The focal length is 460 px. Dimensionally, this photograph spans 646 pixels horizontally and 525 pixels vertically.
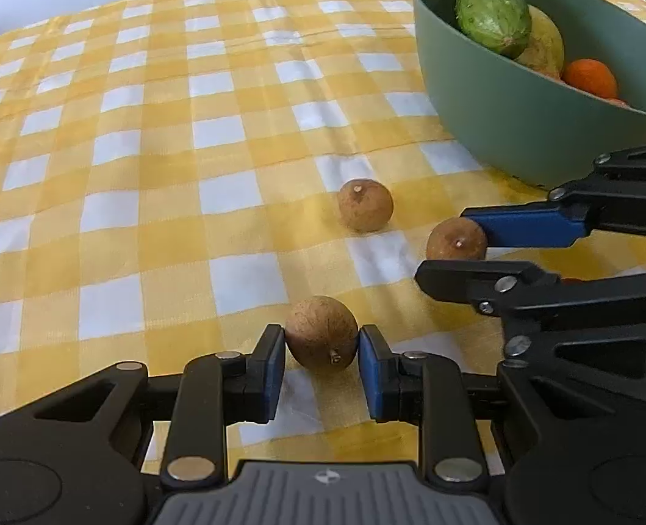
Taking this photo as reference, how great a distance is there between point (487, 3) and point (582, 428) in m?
0.17

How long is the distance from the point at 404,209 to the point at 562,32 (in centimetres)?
21.3

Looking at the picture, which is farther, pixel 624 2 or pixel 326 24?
pixel 624 2

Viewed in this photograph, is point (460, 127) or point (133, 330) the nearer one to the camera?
point (133, 330)

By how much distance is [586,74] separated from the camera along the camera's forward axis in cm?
25.3

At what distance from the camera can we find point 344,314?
0.491 feet

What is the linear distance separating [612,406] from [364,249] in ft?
0.47

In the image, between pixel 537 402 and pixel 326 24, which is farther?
pixel 326 24

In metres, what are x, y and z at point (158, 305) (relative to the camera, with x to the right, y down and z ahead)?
(-0.069, 0.019, 0.184)

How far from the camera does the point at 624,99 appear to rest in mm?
265

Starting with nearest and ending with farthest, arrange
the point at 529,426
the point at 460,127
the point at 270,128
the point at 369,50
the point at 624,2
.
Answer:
the point at 529,426, the point at 460,127, the point at 270,128, the point at 369,50, the point at 624,2

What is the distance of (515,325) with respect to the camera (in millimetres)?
127

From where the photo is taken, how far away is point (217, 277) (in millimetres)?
194

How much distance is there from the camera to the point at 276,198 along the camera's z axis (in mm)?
223

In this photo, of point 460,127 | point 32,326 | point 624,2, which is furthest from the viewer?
point 624,2

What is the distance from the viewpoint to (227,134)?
25.3 centimetres

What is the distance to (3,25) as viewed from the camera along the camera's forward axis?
3.786ft

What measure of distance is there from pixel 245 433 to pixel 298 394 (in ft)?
0.08

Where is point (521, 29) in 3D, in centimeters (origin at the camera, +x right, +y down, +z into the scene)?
(8.5, -9.7, 16.1)

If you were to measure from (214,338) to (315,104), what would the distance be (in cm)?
16.7

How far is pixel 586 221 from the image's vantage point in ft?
0.48

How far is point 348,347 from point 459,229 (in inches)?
2.66

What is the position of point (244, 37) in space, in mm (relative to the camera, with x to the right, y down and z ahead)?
(-64, -180, 332)
